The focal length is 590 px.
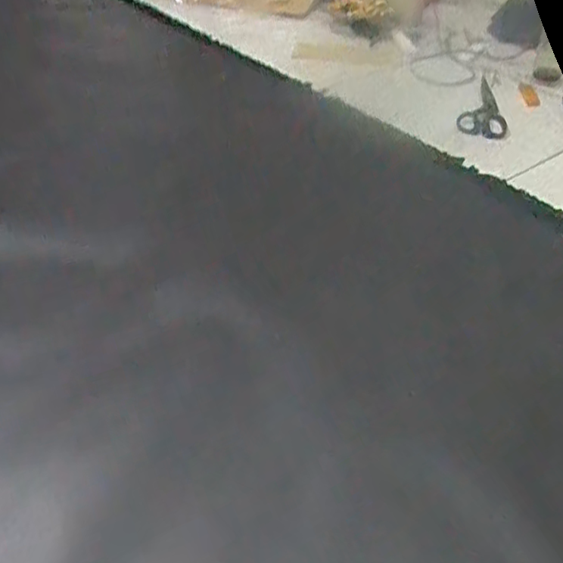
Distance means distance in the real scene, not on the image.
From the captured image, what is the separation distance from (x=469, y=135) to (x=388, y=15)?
559 millimetres

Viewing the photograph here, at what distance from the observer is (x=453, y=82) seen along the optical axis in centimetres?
108.1

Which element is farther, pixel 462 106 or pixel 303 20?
pixel 303 20

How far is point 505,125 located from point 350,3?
59.3 centimetres

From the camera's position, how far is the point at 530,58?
119.5 cm

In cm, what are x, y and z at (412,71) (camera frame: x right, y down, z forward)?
(26.1, -42.0, 118.8)

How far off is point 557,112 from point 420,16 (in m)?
0.51

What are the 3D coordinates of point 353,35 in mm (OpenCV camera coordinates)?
(160, -551, 1330)

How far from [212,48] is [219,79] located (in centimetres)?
8.1

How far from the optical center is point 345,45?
130.3cm

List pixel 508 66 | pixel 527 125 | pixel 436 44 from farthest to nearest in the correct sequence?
pixel 436 44 → pixel 508 66 → pixel 527 125

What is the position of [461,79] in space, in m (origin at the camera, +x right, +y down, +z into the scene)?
(0.329, -0.367, 1.082)

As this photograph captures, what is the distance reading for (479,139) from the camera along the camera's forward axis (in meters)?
0.94

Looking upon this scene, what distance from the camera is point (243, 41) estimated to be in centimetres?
123.2

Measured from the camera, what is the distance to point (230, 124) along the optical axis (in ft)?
4.28

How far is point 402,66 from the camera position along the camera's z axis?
1241mm

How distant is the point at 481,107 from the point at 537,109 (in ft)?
0.34

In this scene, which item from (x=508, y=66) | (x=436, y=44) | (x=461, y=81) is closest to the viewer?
(x=461, y=81)

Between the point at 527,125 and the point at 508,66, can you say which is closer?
the point at 527,125

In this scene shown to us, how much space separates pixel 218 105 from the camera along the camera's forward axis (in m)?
1.28

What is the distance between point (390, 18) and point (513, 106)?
467 millimetres

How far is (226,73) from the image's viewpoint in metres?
1.24

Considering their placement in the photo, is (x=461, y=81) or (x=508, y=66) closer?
(x=461, y=81)
